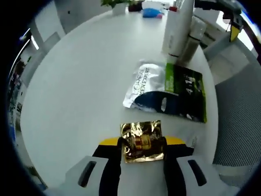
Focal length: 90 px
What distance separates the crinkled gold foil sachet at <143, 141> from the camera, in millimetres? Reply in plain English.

The estimated depth of the crinkled gold foil sachet at <143, 141> from the camera is 120 mm.

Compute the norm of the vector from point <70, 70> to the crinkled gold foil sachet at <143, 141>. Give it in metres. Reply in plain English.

The actual distance between point <70, 70> and the crinkled gold foil sachet at <143, 141> is close to 0.269 m.

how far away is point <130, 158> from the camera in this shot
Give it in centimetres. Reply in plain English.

The range from the camera to point <130, 158> is 10.9 cm.

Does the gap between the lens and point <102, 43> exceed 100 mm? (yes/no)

yes

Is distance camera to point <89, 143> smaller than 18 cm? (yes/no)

yes

